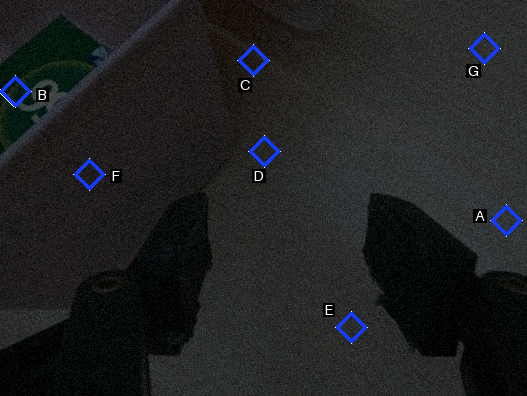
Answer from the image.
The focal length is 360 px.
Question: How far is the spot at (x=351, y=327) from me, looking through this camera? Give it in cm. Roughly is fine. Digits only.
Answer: 20

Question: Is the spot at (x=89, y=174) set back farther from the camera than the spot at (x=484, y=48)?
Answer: no

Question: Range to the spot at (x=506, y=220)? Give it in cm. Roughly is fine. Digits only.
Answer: 21

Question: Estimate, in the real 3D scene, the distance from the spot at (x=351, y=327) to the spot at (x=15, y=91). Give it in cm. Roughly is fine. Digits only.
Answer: 21

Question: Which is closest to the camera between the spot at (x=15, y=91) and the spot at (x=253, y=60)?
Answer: spot at (x=15, y=91)

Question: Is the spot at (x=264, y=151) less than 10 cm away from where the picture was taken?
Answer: no

